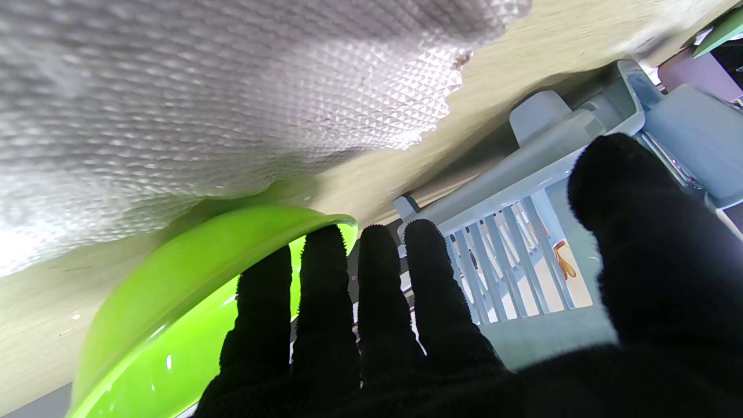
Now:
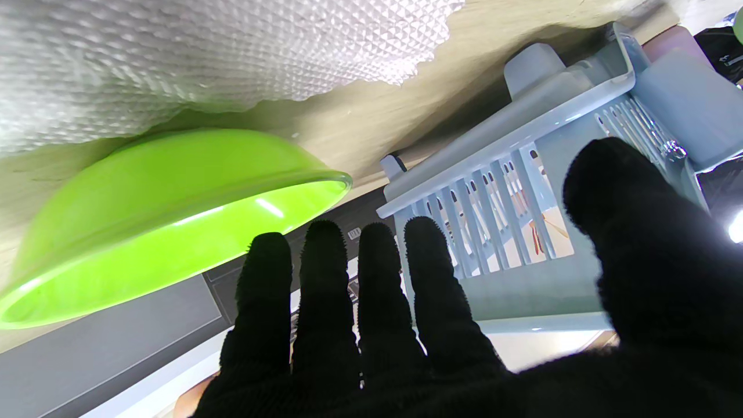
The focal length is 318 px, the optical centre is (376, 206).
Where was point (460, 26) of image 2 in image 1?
[460, 94]
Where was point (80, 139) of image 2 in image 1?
[108, 239]
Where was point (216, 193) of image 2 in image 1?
moved
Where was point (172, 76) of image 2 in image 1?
[191, 186]
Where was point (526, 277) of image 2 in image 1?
[545, 326]
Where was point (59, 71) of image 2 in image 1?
[91, 194]
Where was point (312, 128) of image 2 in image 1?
[323, 190]
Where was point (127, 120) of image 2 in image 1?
[150, 219]
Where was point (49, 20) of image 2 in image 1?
[81, 166]
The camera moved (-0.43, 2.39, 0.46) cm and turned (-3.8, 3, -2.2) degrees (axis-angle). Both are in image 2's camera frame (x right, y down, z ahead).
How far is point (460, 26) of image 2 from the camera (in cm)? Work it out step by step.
In image 1: (460, 94)
Lens distortion: small
Corrected for the turn = (460, 94) rotated by (3.8, -3, 2.2) degrees = (449, 74)
Parallax in y = 74 - 26 = 48 px
Pixels from centre = 74 - 206 = -132 px
Depth = (focal length * move down - pixels from centre * move ahead) / parallax = (318 * 2.39 - (-132) * 0.46) / 48 = (760.02 - (-60.72)) / 48 = 820.74 / 48 = 17.1 cm
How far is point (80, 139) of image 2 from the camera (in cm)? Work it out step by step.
In image 1: (108, 239)
Lens distortion: small
Corrected for the turn = (108, 239) rotated by (3.8, -3, 2.2) degrees = (79, 208)
Parallax in y = 208 - 139 = 69 px
Pixels from centre = 208 - 206 = 2 px
Depth = (focal length * move down - pixels from centre * move ahead) / parallax = (318 * 2.39 - 2 * 0.46) / 69 = (760.02 - 0.92) / 69 = 759.1 / 69 = 11.0 cm
